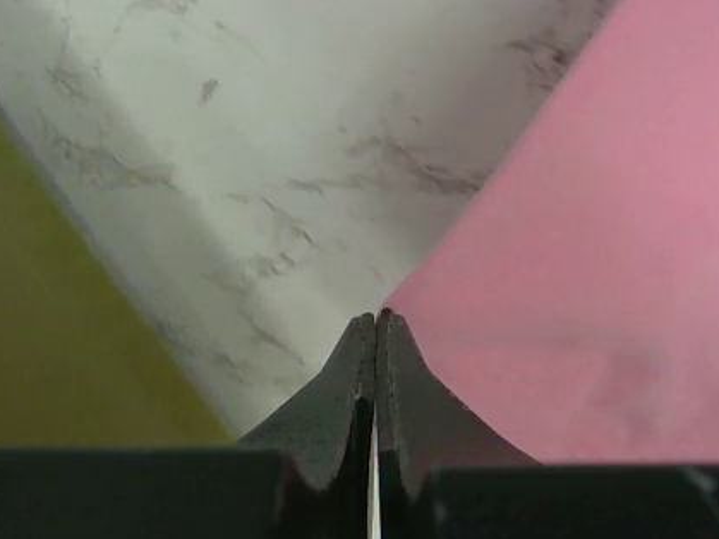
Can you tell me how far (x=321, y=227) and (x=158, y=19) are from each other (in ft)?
0.377

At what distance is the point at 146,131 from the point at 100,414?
129 millimetres

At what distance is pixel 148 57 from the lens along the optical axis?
0.294 metres

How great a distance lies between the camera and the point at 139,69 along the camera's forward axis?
0.973ft

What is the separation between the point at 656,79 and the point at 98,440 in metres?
0.220

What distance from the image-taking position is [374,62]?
267 mm

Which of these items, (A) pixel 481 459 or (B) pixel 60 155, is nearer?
(A) pixel 481 459

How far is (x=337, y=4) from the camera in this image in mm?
267

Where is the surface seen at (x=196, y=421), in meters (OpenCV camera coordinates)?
(-0.066, 0.062, 0.279)

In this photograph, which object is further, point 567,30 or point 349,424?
point 567,30

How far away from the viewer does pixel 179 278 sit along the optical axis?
309mm

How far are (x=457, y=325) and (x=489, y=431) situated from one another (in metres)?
0.139

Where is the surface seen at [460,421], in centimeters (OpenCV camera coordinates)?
(1.3, 2.0, 8.9)

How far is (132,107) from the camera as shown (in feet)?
0.985

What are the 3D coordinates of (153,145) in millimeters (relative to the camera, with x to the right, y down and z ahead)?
(-91, -55, 301)

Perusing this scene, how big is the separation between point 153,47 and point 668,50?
0.682ft

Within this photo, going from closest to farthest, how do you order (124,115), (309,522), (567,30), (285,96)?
(309,522) < (567,30) < (285,96) < (124,115)

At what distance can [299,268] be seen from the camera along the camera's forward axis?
292 mm

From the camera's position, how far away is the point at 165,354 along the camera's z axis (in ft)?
0.954

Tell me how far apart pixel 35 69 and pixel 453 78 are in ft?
0.637

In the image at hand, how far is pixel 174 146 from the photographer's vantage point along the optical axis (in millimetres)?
298

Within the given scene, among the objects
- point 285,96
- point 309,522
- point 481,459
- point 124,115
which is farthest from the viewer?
point 124,115

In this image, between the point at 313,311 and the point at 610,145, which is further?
the point at 313,311
